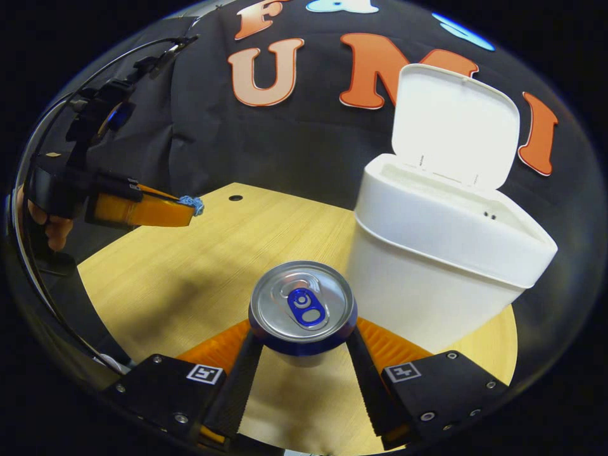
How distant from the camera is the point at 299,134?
591 millimetres

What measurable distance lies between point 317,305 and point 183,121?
35.08 inches

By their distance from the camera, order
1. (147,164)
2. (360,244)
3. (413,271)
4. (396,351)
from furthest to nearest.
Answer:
(147,164) > (360,244) > (413,271) > (396,351)

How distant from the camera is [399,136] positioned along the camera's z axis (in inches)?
10.29

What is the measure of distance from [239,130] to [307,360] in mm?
827

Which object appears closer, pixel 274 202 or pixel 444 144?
pixel 444 144

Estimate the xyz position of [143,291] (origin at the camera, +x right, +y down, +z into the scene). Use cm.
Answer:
(-34.7, 15.1, 31.7)

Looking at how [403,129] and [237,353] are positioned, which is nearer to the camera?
[237,353]

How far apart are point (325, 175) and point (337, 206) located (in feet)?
0.44

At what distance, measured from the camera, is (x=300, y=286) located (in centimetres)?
11.6

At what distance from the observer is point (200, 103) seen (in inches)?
23.33

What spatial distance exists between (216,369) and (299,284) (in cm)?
7.3

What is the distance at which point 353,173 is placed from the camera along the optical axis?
598mm

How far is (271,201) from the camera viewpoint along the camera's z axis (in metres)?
0.73

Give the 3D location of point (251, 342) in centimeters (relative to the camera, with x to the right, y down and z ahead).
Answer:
(-3.3, 8.0, 10.5)

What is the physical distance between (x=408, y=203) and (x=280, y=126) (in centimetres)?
60.7

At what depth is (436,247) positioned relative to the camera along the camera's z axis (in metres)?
0.14

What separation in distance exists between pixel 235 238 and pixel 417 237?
0.46 meters

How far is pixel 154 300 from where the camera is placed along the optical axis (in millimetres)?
303

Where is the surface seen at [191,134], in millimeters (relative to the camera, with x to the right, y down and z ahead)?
(-459, -441, 661)

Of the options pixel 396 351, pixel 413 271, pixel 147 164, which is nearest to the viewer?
pixel 396 351

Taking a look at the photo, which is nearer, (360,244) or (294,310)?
(294,310)

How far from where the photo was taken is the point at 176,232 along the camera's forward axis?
0.52 m
